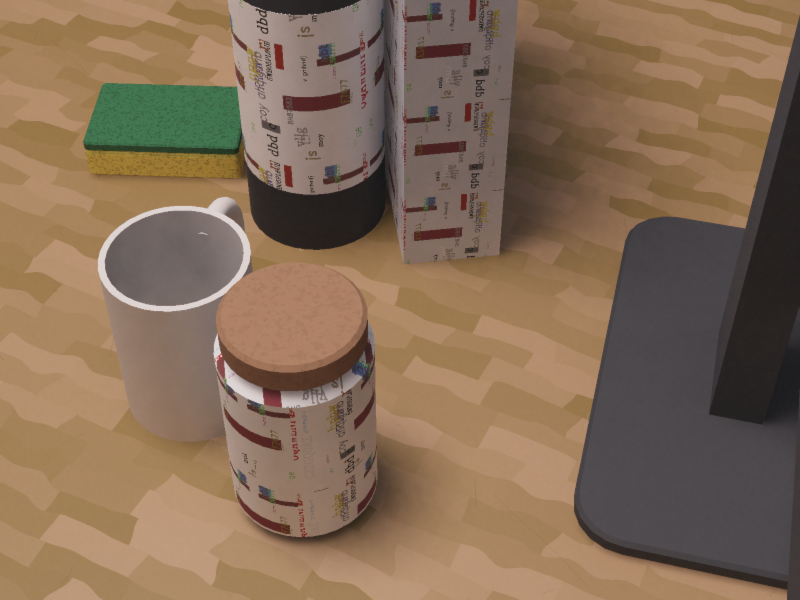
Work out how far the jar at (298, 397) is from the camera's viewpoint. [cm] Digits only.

52.1

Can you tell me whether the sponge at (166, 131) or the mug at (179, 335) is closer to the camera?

mug

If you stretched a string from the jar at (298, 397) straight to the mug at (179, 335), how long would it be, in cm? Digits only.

8.2

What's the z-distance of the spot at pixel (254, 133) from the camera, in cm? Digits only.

67.9

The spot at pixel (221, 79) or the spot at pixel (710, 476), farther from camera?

spot at pixel (221, 79)

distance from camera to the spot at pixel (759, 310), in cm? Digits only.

57.4

